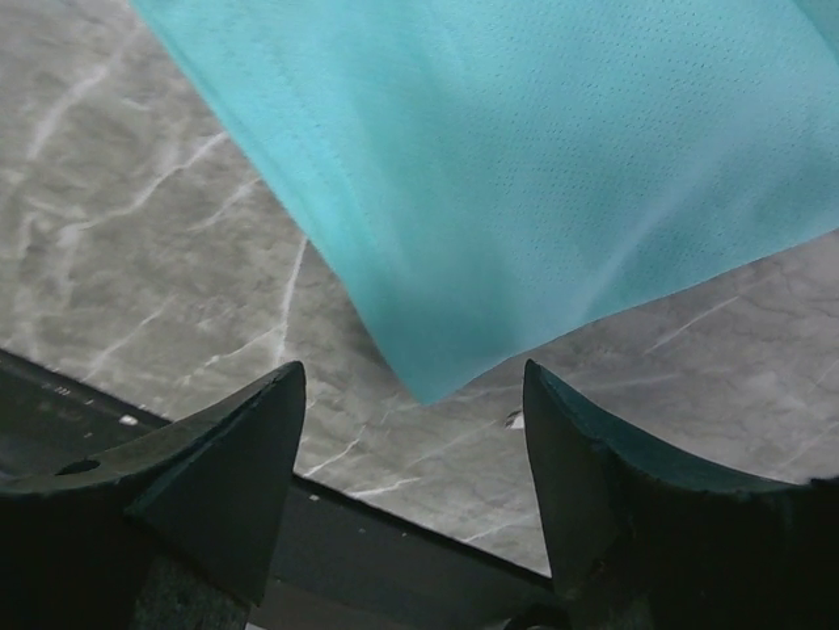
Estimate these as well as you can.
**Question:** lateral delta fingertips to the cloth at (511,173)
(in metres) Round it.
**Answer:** 0.03m to the right.

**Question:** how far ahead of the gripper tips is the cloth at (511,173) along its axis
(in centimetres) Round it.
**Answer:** 3cm.

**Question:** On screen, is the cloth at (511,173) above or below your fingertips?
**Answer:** Above.

